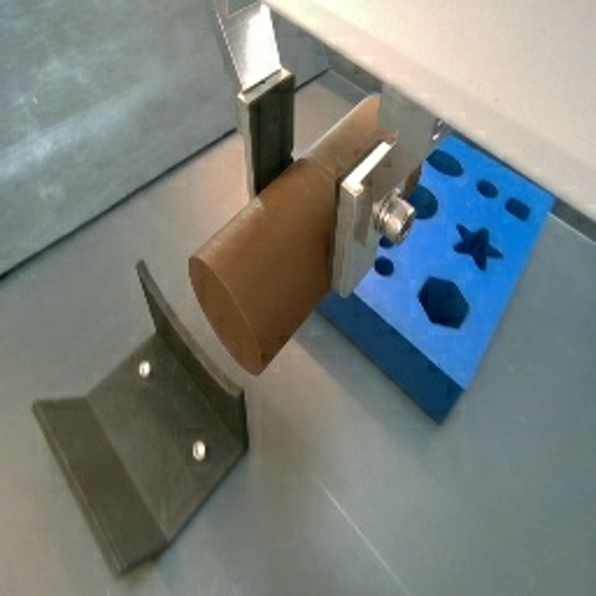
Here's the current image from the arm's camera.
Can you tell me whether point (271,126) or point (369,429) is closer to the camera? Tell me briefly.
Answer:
From the camera's viewpoint, the closer of point (271,126) and point (369,429) is point (271,126).
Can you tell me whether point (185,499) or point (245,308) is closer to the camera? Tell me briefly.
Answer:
From the camera's viewpoint, the closer of point (185,499) and point (245,308) is point (245,308).
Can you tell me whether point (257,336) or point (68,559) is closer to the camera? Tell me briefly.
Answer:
From the camera's viewpoint, the closer of point (257,336) and point (68,559) is point (257,336).
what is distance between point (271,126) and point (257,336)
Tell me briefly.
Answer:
The actual distance between point (271,126) and point (257,336) is close to 5.9 cm.
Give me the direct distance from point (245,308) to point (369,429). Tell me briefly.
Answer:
In the real scene, point (245,308) and point (369,429) are separated by 22.2 cm, point to point.
